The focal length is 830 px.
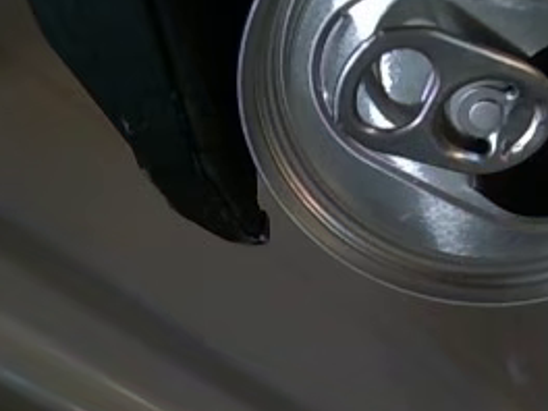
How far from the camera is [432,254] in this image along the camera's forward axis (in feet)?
0.307

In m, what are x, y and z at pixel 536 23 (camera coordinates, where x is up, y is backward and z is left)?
(0.017, -0.077, -0.024)

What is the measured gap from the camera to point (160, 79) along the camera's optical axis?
0.079m

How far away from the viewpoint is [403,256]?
0.094 m

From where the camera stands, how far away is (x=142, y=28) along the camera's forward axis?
75 mm

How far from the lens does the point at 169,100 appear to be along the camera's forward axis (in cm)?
8.1

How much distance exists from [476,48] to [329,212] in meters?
0.025

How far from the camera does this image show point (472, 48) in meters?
0.078

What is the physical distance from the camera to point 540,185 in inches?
3.51

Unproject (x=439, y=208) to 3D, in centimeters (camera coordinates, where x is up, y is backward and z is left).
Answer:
(0.0, -9.2, -1.9)

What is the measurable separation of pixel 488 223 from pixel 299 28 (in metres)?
0.030

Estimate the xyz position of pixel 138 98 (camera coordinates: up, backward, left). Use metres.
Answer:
(0.010, -0.081, 0.012)

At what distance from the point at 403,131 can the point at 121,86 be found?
27mm

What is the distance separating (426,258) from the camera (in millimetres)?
94

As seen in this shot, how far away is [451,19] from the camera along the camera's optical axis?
7.8 cm
